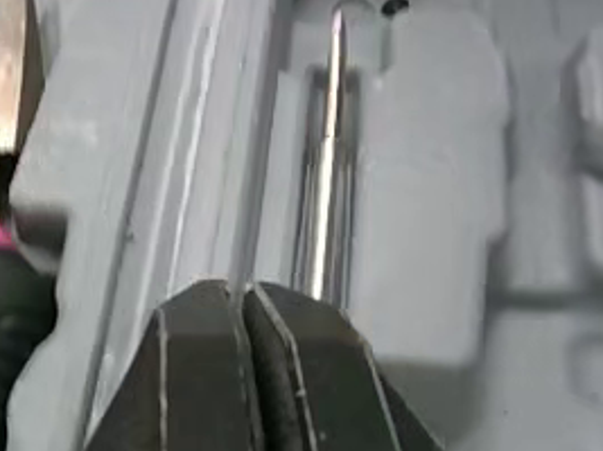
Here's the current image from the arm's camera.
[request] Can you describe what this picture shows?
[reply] Dark gripper fingers point toward a shiny, pointed metal rod lying in a recess of a grey molded tray.
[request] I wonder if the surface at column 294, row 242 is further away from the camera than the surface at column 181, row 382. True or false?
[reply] true
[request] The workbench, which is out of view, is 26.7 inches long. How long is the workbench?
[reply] The workbench is 26.7 inches long.
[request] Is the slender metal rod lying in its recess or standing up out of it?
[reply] The metal rod is lying in its recess.
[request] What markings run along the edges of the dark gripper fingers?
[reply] Thin, pale worn lines
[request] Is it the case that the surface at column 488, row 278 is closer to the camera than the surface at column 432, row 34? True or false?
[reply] true
